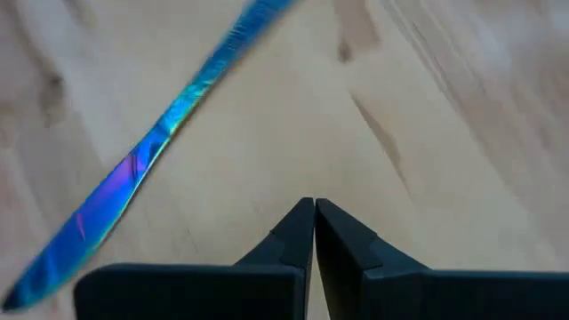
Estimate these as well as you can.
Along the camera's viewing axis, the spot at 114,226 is 150mm out.
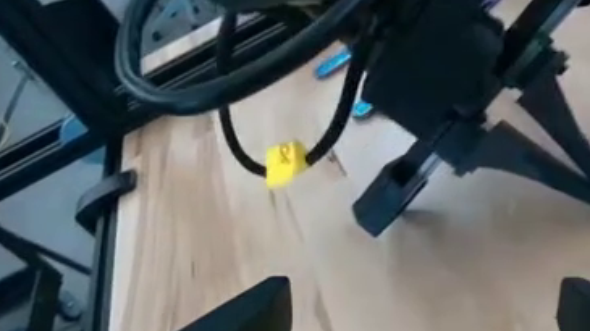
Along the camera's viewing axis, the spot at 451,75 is 197mm out.
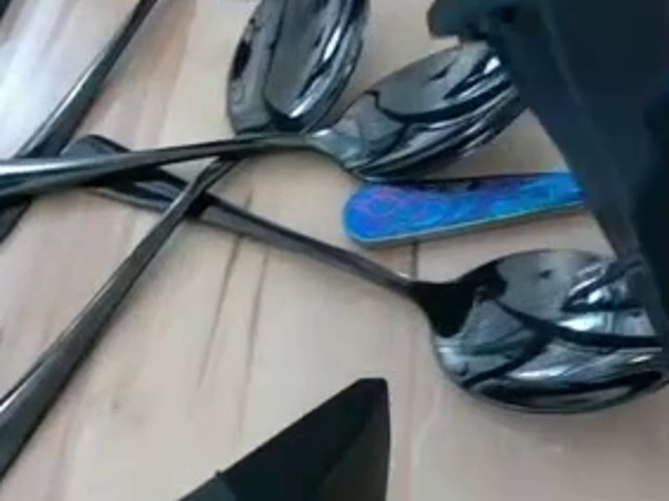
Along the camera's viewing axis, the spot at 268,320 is 212mm out.
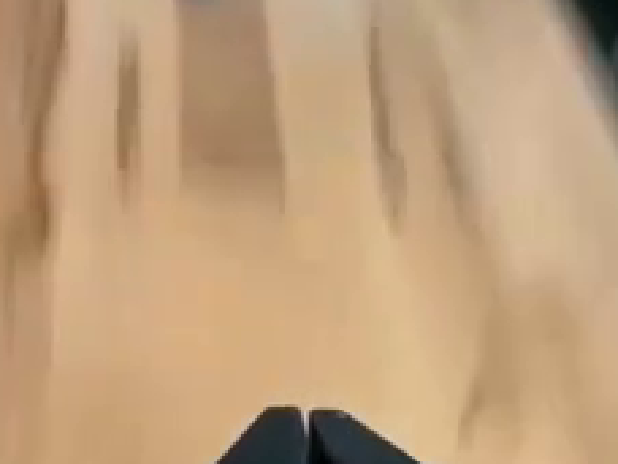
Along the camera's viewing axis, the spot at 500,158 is 410mm out.
